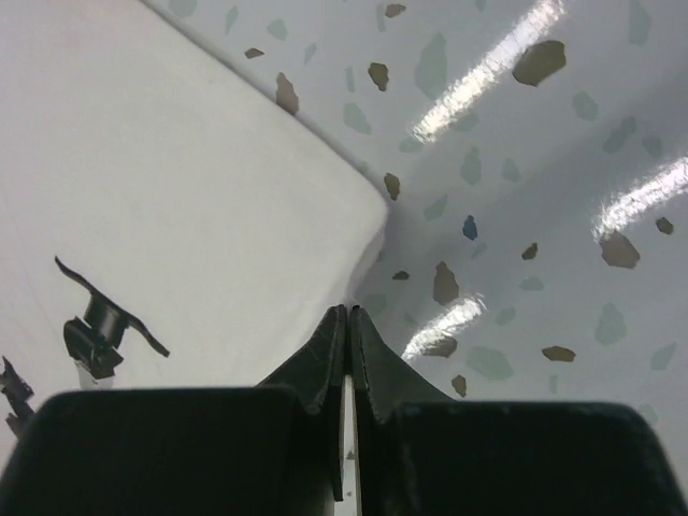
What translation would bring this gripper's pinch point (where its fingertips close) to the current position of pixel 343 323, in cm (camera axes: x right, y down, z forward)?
(-0.1, -0.1, -2.5)

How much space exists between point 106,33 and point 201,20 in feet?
0.222

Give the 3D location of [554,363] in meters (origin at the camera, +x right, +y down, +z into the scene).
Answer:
(0.095, 0.047, 0.199)

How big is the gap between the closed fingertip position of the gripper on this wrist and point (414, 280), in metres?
0.072

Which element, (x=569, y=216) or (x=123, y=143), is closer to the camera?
(x=569, y=216)

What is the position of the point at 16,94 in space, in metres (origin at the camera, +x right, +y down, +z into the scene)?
(-0.225, -0.114, 0.280)

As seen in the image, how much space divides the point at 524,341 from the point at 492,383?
0.097 ft

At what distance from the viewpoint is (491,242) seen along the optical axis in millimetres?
190

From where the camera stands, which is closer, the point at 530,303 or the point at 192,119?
the point at 530,303

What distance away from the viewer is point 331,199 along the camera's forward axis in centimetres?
21.5

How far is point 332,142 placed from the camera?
0.669ft

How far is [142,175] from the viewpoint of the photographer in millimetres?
261

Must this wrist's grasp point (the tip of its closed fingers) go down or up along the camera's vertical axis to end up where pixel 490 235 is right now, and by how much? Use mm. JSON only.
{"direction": "up", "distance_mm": 31}

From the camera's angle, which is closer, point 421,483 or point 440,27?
point 421,483

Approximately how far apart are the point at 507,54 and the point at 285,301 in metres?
0.168

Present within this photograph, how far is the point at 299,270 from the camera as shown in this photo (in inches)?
9.39

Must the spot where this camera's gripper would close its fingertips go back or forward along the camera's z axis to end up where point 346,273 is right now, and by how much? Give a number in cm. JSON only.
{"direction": "forward", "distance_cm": 7.8}

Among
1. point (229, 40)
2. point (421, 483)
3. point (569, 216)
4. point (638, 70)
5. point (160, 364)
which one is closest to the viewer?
point (421, 483)

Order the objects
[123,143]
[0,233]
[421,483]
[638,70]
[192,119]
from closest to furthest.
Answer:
[421,483], [638,70], [192,119], [123,143], [0,233]

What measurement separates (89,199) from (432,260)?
0.239 m

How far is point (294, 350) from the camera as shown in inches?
10.30

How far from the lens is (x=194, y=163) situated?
24.2 centimetres

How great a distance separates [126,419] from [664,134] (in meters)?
0.187

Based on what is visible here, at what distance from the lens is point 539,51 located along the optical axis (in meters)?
0.158

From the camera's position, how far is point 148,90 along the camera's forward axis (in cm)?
23.6

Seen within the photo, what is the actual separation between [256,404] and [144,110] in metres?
0.258

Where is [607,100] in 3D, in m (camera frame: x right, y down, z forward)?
(0.095, -0.061, 0.155)
